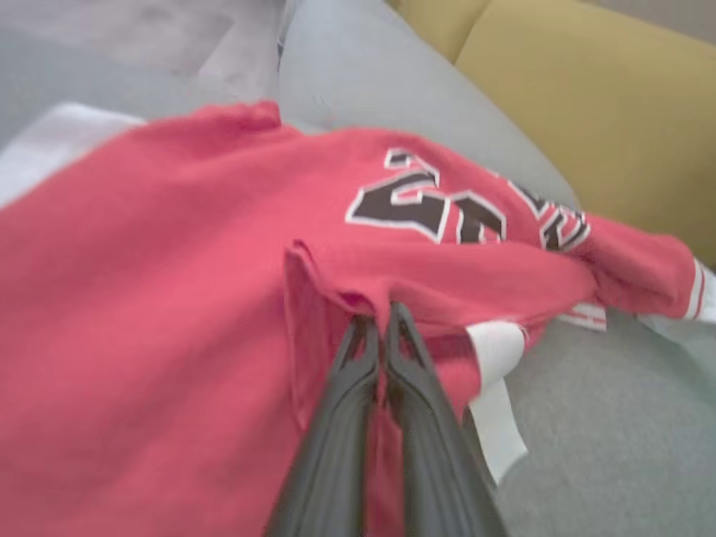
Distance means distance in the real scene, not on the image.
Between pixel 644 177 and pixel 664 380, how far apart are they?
547 millimetres

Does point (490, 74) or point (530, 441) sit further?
point (490, 74)

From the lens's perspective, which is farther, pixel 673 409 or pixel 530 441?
pixel 673 409

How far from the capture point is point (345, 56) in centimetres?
70.4

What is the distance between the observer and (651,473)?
17.4 cm

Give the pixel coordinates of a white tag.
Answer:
[495, 388]

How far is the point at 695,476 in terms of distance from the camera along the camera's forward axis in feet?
0.609

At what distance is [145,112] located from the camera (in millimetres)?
227

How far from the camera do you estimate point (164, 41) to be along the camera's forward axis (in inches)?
51.62

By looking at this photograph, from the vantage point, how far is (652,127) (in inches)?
24.97

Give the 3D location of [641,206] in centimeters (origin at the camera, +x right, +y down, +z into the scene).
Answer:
(52.2, -11.6, 63.6)

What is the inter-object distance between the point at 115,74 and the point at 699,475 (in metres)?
0.442

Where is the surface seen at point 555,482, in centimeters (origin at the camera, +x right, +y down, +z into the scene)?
(8.7, 9.5, 14.8)

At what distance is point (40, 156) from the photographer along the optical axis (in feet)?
0.554

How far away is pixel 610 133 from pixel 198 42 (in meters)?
1.453

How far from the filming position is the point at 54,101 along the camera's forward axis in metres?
0.203

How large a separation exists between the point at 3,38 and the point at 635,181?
84.3 centimetres

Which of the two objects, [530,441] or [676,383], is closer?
[530,441]
